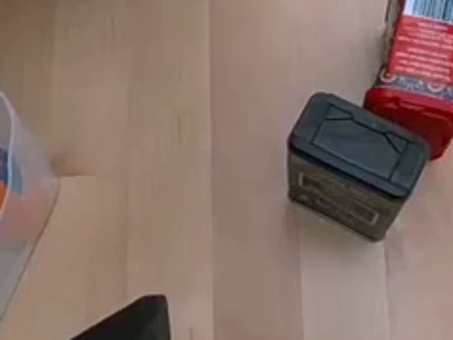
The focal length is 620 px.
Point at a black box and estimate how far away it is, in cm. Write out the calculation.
Position in the image: (358, 159)
Edge pixels: (291, 136), (409, 195)
Size in pixels = √((409 − 291)² + (195 − 136)²) = 132 px
Physical size ≈ 5.7 cm
Depth = focal length × physical size ÷ size in pixels = 620 × 5.7 ÷ 132 = 26.8 cm
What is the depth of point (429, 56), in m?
0.293
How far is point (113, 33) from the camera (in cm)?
37.7
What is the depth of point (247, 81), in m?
0.367
